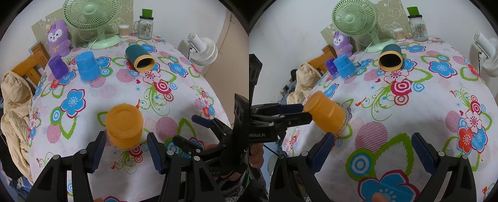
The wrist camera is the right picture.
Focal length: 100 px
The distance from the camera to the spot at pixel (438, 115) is 12.8 centimetres.
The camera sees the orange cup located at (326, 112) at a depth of 15.5 centimetres.
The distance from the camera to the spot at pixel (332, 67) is 39.5 centimetres.
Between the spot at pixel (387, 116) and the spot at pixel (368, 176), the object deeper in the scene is the spot at pixel (387, 116).
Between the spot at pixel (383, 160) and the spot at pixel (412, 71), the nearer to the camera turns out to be the spot at pixel (383, 160).
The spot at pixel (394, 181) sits 9.6 centimetres from the camera.
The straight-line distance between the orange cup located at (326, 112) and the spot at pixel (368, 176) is 12.5 centimetres.
